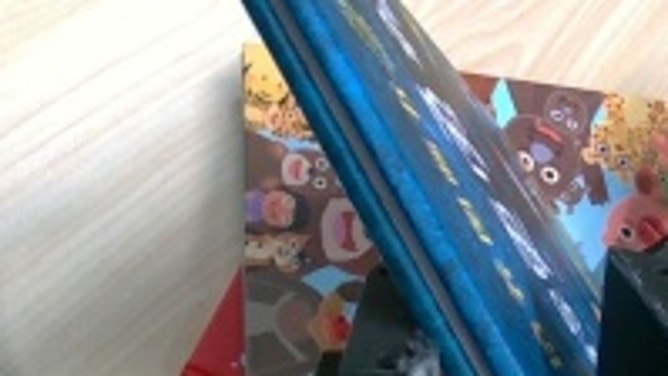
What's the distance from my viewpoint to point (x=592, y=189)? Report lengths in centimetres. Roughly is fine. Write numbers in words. thirty-seven centimetres
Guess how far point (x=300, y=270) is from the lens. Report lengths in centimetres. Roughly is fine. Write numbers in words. thirty-one centimetres
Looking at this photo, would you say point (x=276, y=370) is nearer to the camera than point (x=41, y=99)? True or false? true
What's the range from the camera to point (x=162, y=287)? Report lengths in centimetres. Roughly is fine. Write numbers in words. thirty-three centimetres
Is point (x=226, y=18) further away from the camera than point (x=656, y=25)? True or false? false
